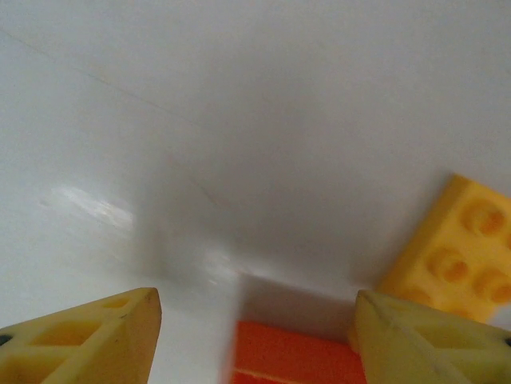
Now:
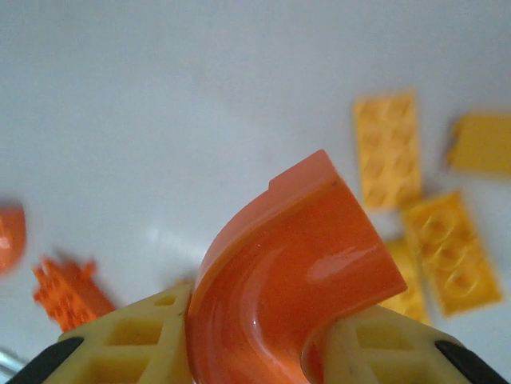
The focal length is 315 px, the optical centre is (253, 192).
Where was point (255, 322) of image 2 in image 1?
moved
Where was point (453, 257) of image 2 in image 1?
out of view
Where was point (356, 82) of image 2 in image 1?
[437, 158]
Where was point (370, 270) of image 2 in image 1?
moved
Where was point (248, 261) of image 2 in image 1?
moved
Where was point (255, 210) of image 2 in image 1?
moved
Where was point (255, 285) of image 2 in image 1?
moved
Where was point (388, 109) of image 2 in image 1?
[493, 230]
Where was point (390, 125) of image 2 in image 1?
[489, 258]
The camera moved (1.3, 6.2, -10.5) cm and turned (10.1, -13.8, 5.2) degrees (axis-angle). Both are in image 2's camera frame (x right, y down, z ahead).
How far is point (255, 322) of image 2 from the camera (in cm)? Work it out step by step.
In image 1: it moved, so can't triangulate
Depth by eye ≈ 7.4 cm
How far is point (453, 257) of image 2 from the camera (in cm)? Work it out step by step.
In image 1: out of view, so can't triangulate
Depth by eye ≈ 16.2 cm
